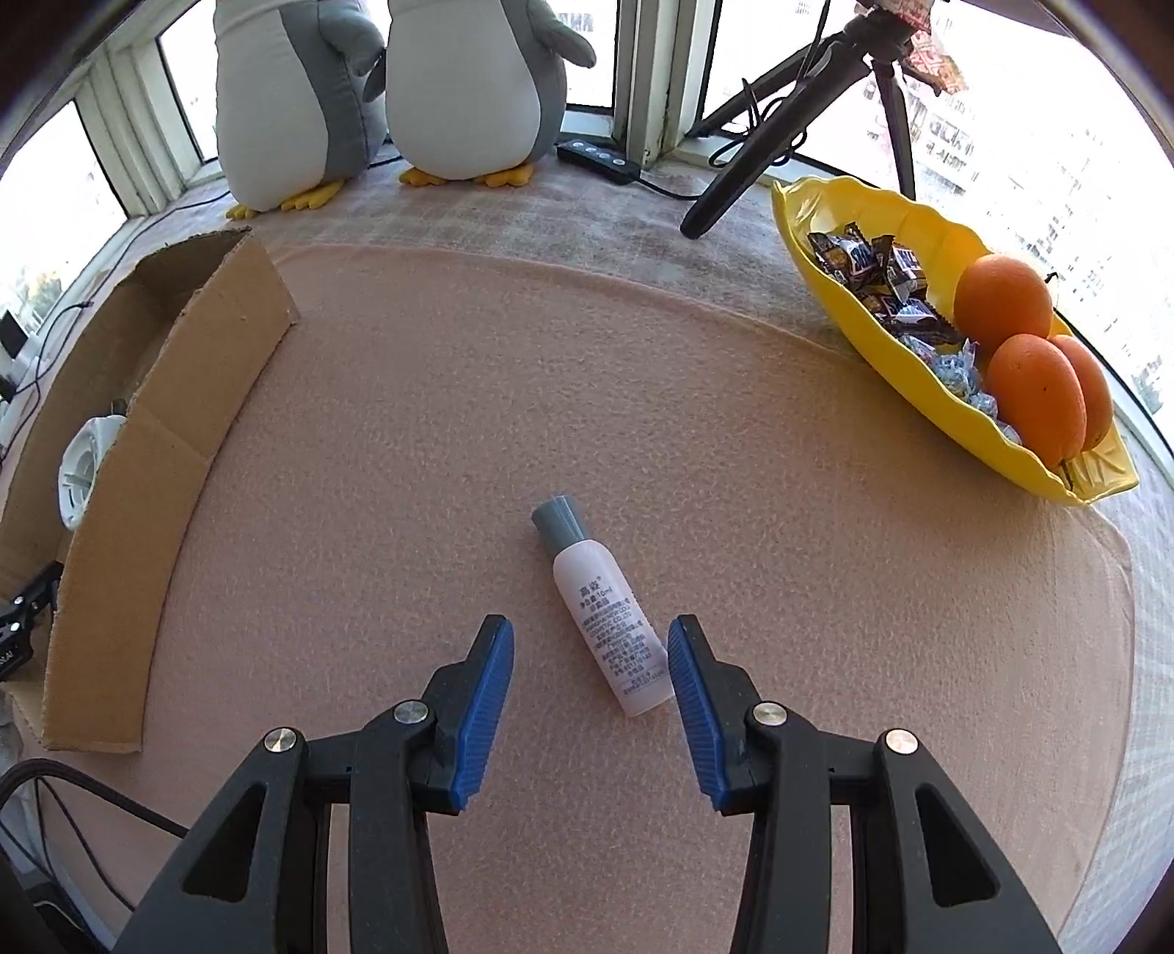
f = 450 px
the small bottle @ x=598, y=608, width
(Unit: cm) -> 1.9
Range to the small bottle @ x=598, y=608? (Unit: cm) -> 12.7
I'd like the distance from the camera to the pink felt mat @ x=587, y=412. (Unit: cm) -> 17.5
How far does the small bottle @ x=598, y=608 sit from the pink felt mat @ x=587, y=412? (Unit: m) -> 0.081
